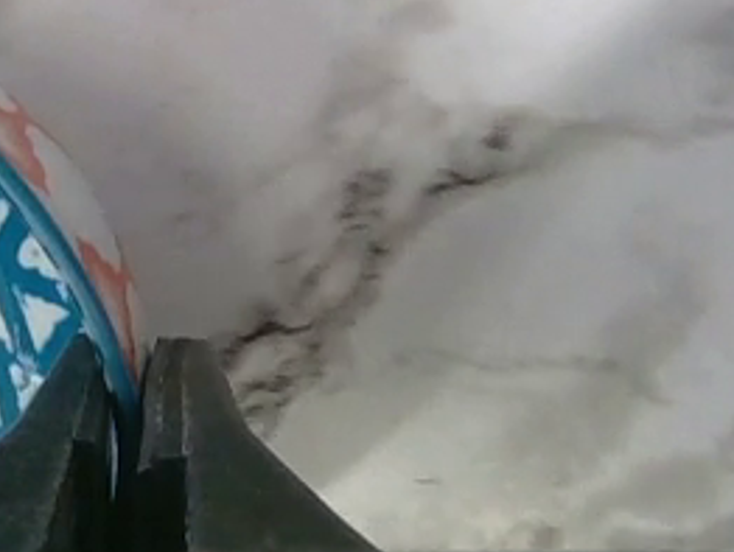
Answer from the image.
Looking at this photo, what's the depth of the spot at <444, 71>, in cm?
approx. 16 centimetres
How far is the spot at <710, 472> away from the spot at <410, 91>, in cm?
approx. 7 centimetres
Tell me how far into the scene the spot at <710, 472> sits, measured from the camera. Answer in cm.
approx. 17 centimetres
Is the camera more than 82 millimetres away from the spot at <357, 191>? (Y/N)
Y
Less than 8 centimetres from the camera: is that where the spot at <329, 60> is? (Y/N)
N
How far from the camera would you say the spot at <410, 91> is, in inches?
approx. 6 inches
